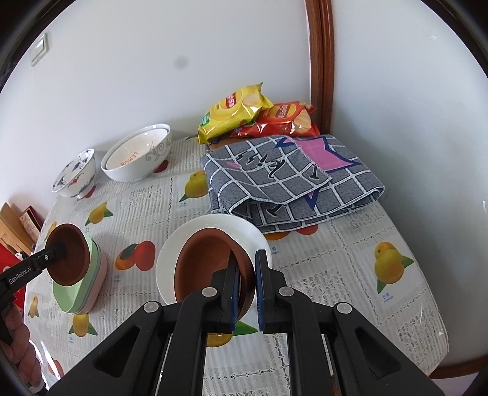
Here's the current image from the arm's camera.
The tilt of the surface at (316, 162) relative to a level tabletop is 13 deg.
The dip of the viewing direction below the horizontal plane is 46 deg.
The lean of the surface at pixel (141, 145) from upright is 38 deg.
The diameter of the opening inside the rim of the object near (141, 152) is 18.9 cm.
